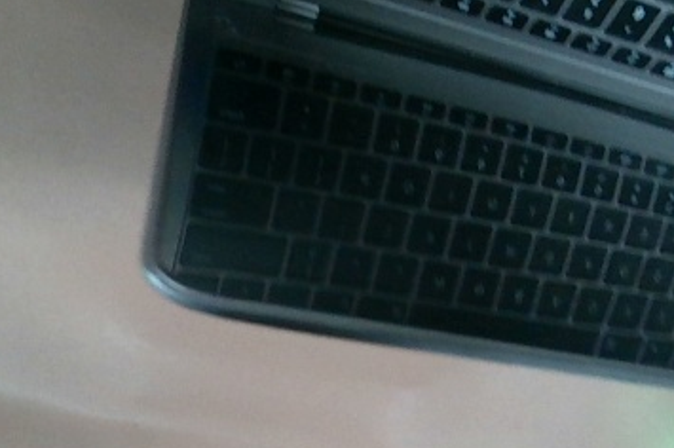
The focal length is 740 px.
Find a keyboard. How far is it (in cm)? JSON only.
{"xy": [359, 200], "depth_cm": 27.7}
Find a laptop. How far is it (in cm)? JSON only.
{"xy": [528, 73], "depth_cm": 29.8}
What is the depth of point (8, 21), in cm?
27.4
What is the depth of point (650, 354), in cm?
31.2
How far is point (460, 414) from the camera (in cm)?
48.1
